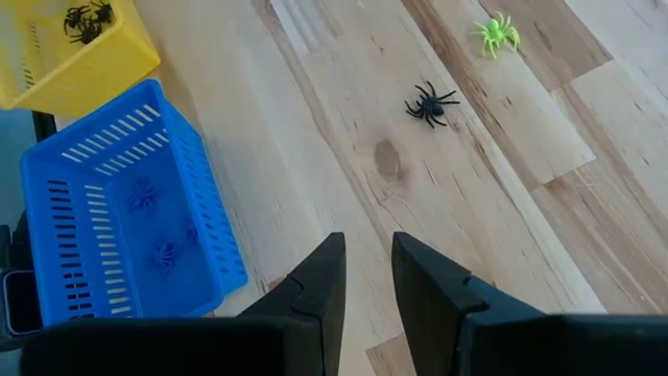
Operator: Calling sorted(objects, key=lambda o: o.y) on pixel coordinates with y pointing down, which is last, the black spider near column 430, row 103 or the yellow-green spider near column 496, row 32?
Robot: the black spider
Operator: Sweeping upward from the bottom border of the picture, would the yellow-green spider near column 496, row 32 be reached after the black spider near column 430, row 103?
Robot: yes
